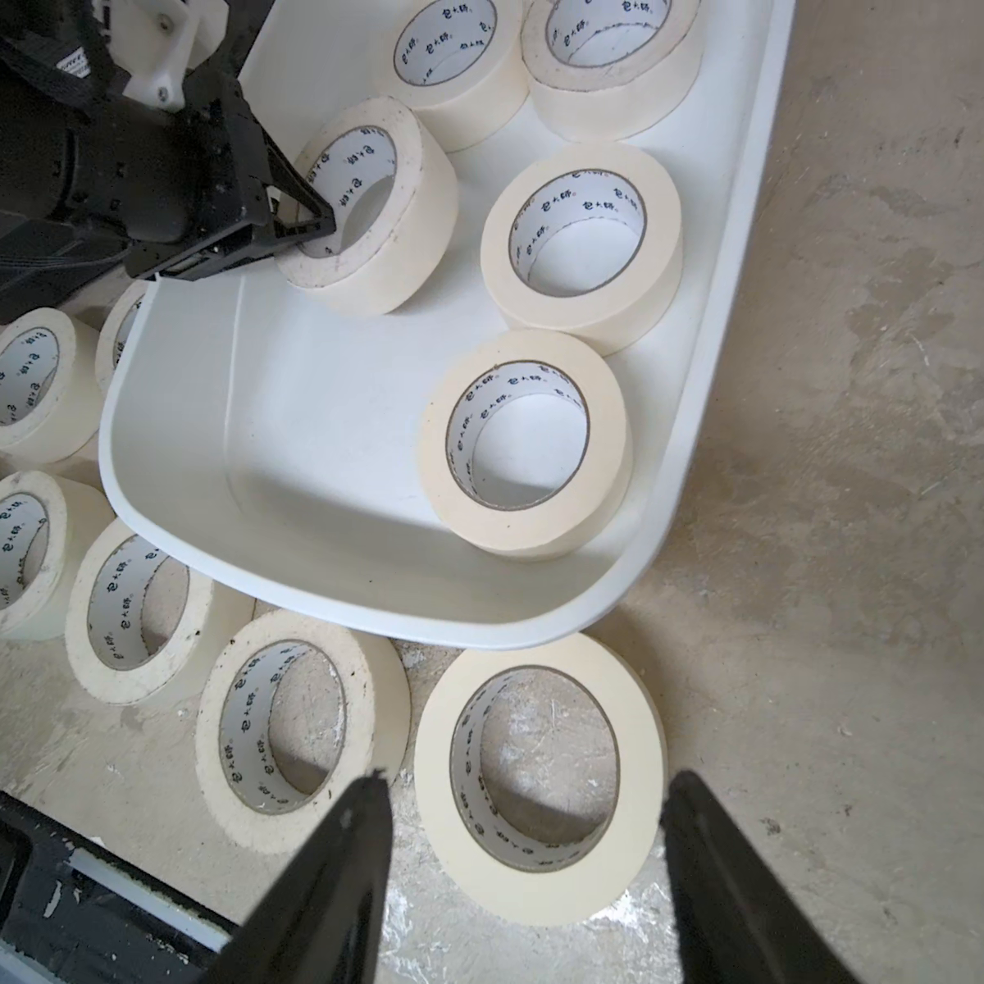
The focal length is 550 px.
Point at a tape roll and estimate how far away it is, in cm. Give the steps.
Position in the image: (536, 883)
Edge pixels: (416, 801), (665, 765)
Apparent span = sqrt((665 - 416)^2 + (801 - 765)^2) = 252 px
Real span ≈ 11.6 cm
Depth = focal length * real span / apparent span = 550 * 11.6 / 252 = 25.3 cm
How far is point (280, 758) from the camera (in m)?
0.326
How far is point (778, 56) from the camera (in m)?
0.245
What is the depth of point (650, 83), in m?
0.338
